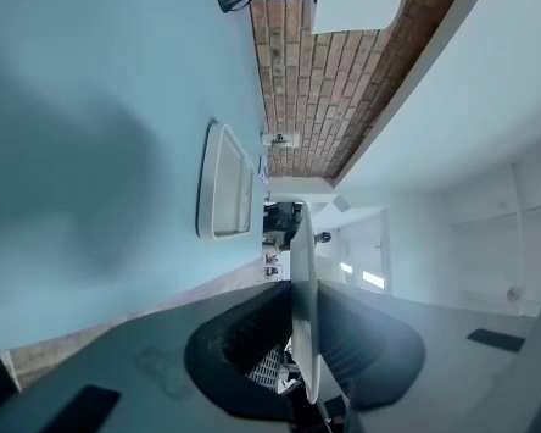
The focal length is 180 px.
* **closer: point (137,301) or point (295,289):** point (295,289)
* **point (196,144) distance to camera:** 11.7 in
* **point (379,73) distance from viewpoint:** 23.7 in
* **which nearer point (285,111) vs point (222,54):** point (222,54)
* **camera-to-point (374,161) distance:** 49.9 in
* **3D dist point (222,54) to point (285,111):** 28.9 in
